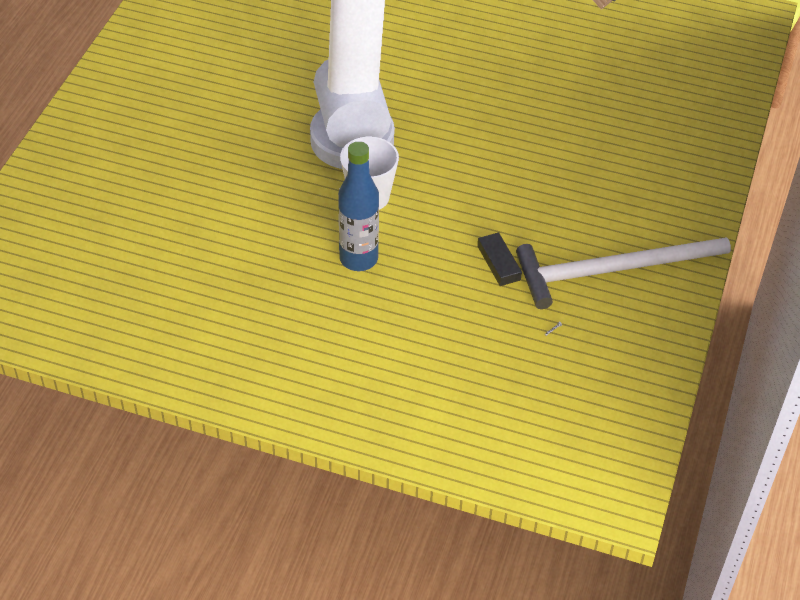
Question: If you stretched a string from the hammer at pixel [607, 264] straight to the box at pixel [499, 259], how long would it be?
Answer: 0.5 feet

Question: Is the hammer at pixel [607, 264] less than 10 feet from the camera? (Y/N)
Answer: Y

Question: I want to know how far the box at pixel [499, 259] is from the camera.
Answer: 7.4 feet

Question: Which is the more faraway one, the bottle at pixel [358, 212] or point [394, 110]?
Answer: point [394, 110]

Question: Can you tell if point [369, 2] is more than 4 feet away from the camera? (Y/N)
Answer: Y

